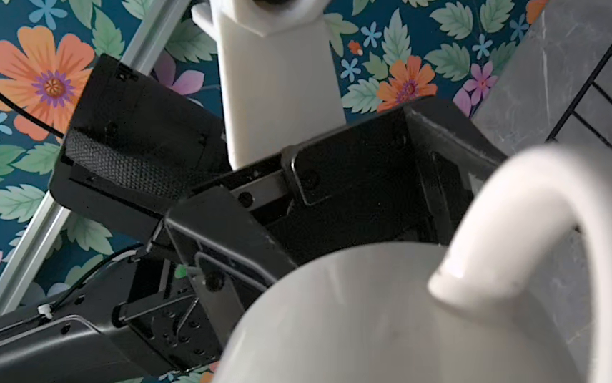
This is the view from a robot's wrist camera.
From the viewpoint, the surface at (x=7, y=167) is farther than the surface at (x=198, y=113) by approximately 39.1 cm.
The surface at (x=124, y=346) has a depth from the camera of 29.8 cm.
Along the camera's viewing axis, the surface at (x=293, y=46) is 18.7 cm out.
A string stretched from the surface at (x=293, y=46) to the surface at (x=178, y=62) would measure 50.3 cm.
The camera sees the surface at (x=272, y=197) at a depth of 19.2 cm.
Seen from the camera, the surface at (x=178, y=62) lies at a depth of 66.0 cm.
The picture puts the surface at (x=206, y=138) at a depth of 25.3 cm.
